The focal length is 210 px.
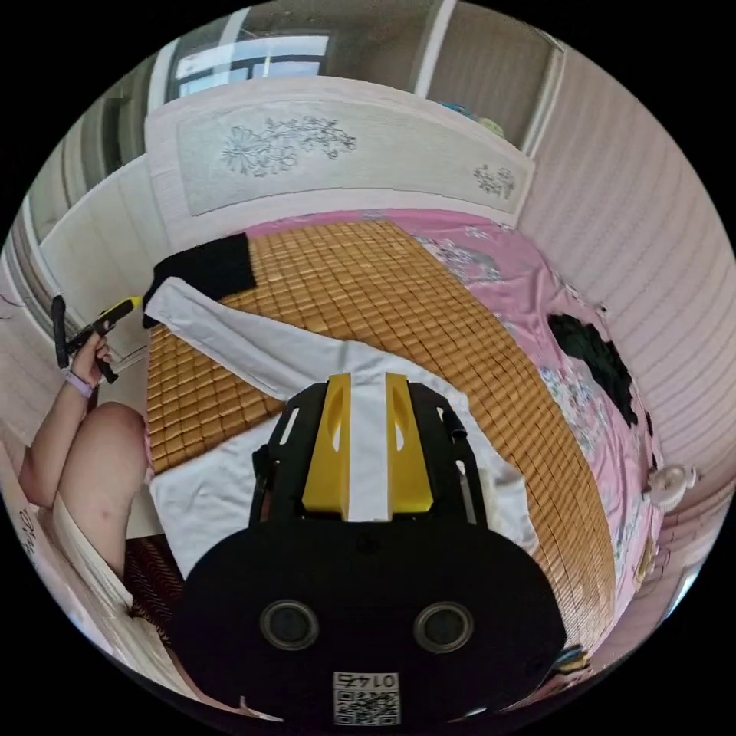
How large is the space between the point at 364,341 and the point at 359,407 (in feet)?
0.464

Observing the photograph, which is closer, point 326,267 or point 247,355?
point 247,355

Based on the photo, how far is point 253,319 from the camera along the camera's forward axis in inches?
15.90

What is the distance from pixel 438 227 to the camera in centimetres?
79.6

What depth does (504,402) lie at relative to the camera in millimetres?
409

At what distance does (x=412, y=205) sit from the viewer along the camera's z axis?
2.553 feet

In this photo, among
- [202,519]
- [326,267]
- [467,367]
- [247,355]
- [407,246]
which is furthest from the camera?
[407,246]

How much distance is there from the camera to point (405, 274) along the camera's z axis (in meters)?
0.559

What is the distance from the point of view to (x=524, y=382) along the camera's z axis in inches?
17.64

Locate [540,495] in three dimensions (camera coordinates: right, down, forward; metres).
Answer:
(0.358, 0.249, 0.320)

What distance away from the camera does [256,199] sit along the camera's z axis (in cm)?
51.3

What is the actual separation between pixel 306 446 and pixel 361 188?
923 mm

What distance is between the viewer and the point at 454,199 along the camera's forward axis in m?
0.813

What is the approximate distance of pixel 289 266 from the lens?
505 mm

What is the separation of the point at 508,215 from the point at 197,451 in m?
1.831

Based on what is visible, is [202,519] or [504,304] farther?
[504,304]

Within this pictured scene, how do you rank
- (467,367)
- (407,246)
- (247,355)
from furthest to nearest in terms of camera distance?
(407,246) > (467,367) > (247,355)

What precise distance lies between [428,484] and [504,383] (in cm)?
46.9

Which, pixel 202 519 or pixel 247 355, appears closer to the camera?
pixel 202 519

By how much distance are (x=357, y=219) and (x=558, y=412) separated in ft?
2.984

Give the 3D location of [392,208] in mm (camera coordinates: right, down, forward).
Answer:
(100, -707, 757)

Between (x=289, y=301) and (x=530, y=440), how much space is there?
24.16 inches

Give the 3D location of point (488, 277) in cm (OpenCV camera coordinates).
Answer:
(43.6, -35.5, 66.5)
